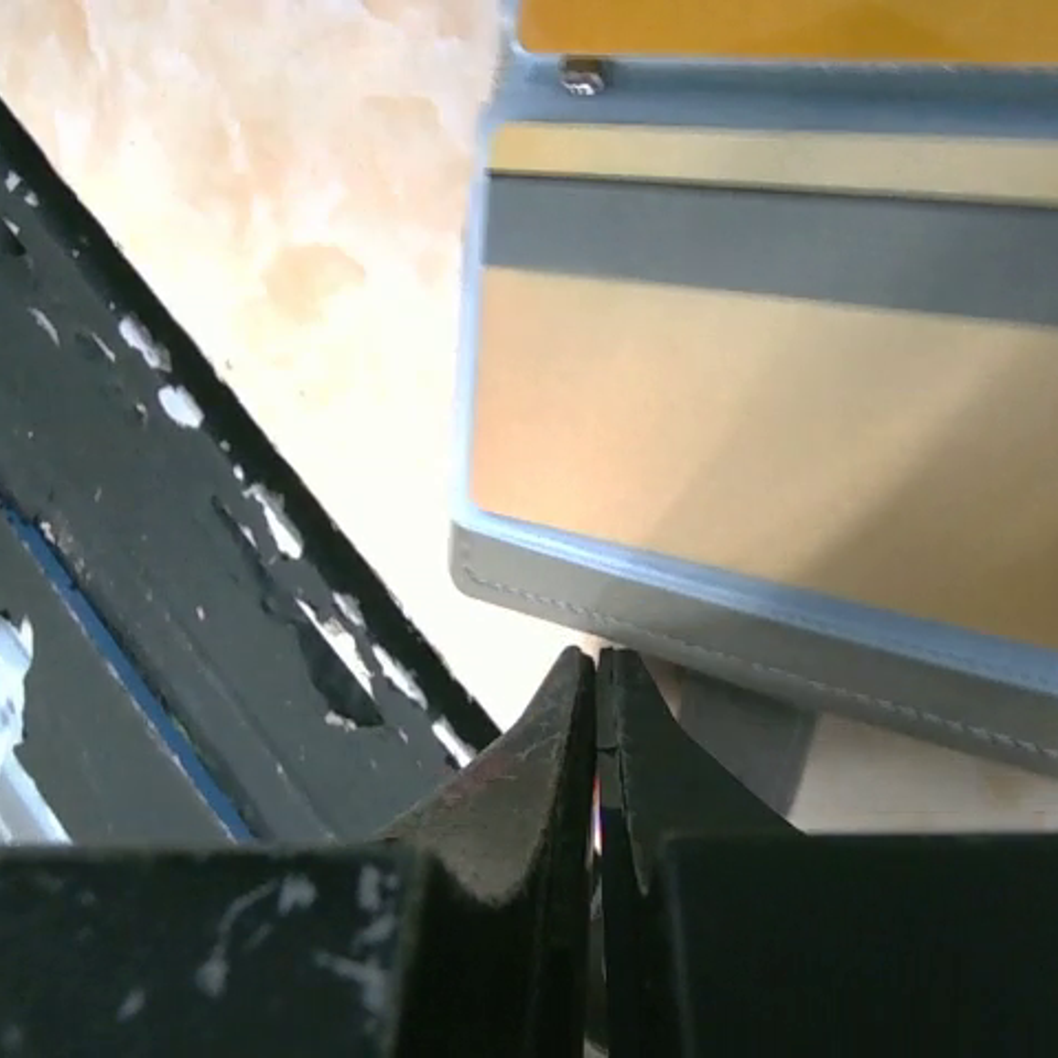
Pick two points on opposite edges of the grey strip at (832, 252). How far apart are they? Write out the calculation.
True span ≈ 1.2 cm
Edge pixels: (829, 301), (837, 198)
Apparent span = √((837 - 829)² + (301 - 198)²) = 103 px
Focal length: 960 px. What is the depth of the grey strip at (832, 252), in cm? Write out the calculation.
Depth = focal length · true span / apparent span = 960 · 1.2 / 103 = 11.2 cm
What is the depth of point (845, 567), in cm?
12.5
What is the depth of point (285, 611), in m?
0.19
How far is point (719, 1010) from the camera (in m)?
0.03
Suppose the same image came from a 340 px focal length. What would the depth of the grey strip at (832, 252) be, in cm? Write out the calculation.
Depth = focal length · true span / apparent span = 340 · 1.2 / 103 = 4.0 cm
